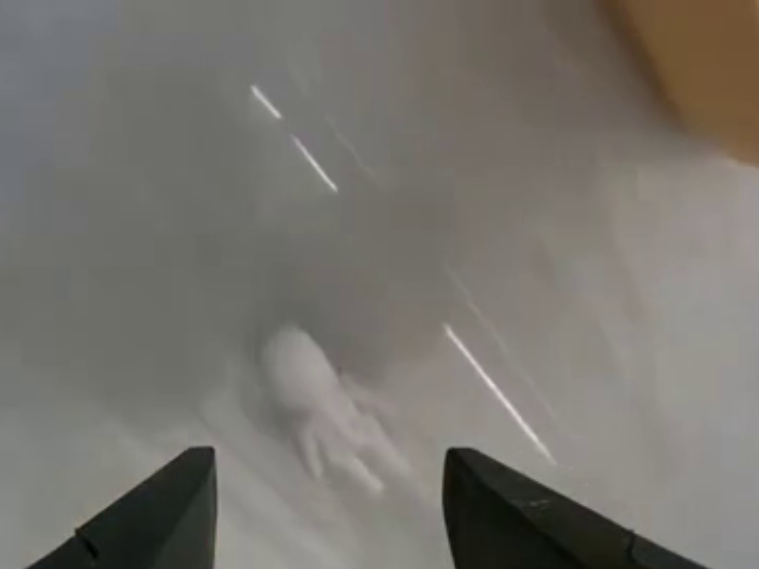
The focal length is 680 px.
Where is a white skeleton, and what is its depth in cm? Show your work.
Pixel: (332, 407)
Opposite edges: (295, 428), (370, 391)
Size in pixels = √((370 − 295)² + (428 − 391)²) = 84 px
Actual size ≈ 1.6 cm
Distance from the camera = focal length × actual size ÷ size in pixels = 680 × 1.6 ÷ 84 = 13.0 cm
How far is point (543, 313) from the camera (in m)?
0.131
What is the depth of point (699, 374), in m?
0.143
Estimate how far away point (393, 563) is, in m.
0.145
